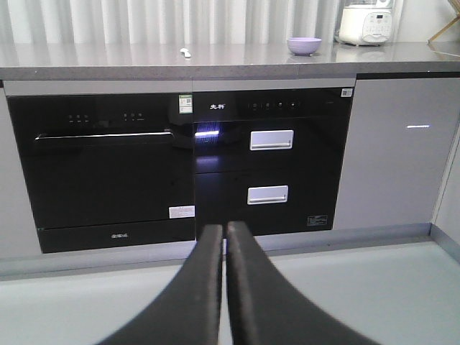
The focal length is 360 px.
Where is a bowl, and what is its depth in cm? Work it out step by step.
Pixel: (300, 46)
Endpoints: (287, 46), (318, 46)
Size in pixels = 318 - 287 = 31 px
True size ≈ 11.5 cm
Distance from the camera = focal length * true size / size in pixels = 360 * 11.5 / 31 = 133.5 cm
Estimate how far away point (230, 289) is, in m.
0.108
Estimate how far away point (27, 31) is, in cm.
163.5
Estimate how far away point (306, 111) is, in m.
1.312
